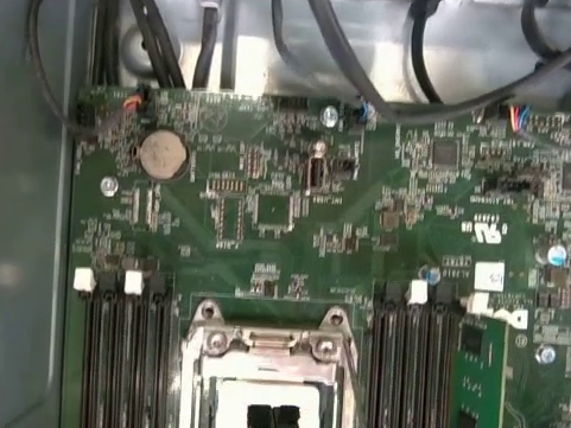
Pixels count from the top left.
Prompt: distance from camera to the cpu cover at <268, 338> in meters? Leave out the unit.
Response: 0.196

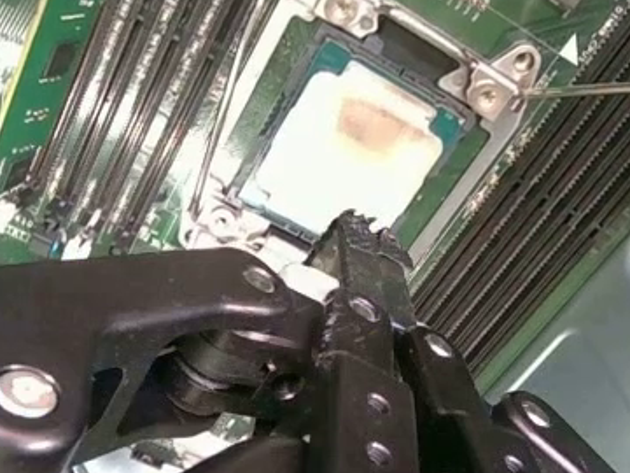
Prompt: distance from camera to the spot at pixel <144, 374> in meters? Leave out the unit.
Response: 0.097

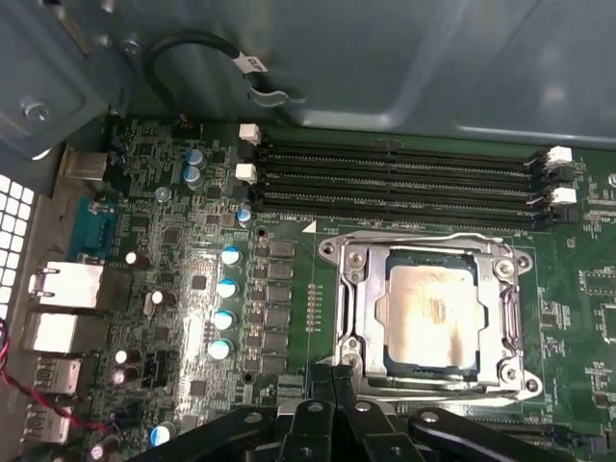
Prompt: distance from camera to the spot at pixel <158, 158> in meters? Leave out the unit.
Response: 0.190

